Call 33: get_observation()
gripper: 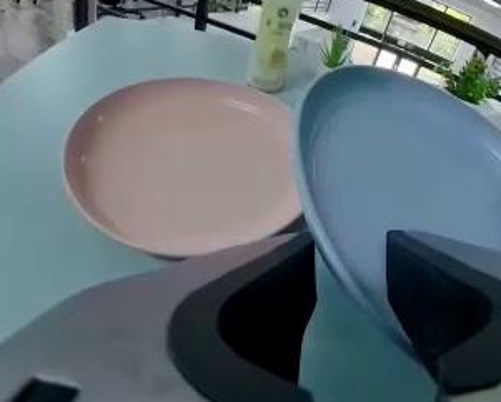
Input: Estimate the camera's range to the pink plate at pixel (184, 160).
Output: ~27.5 cm.
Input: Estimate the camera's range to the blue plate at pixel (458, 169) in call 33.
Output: ~13.8 cm.
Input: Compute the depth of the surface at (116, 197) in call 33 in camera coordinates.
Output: ~23.7 cm.
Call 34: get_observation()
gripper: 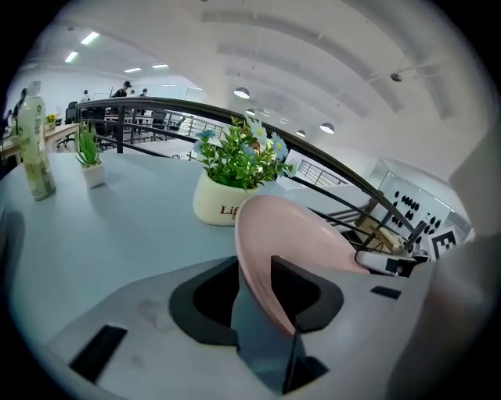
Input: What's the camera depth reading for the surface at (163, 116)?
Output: ~267.6 cm.
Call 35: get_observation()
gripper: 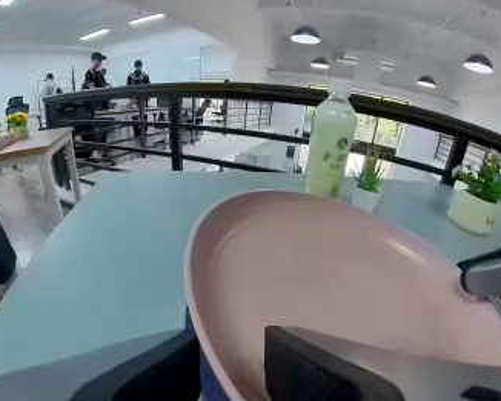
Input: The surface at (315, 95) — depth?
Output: ~96.7 cm.
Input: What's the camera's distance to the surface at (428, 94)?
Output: ~555.8 cm.
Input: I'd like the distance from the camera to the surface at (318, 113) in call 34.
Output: ~412.8 cm.
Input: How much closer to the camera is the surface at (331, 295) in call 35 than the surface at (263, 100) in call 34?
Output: 463.1 cm.
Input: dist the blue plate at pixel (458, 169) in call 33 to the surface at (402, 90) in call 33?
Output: ~7.3 cm.
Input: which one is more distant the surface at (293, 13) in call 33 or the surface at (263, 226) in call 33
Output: The surface at (293, 13) in call 33.
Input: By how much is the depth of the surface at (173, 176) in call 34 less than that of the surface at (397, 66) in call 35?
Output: 507.7 cm.
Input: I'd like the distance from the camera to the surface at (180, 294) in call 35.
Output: ~24.1 cm.
